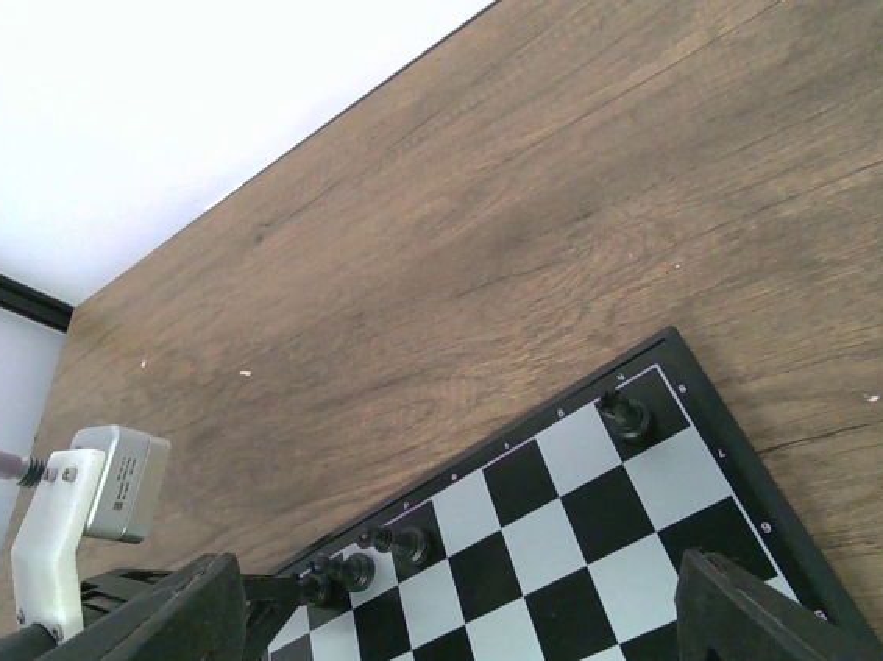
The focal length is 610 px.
* **the board at <531, 635> left-right relation to gripper:** Right
* **lateral gap from the fingertips to the black pawn at <631, 417>:** 2.8 inches right
* **end effector advance needed to reach the board at <531, 635>:** 4.3 inches
* **the black pawn at <631, 417> forward separation from the jaw tips along the gripper's axis:** 5.8 inches
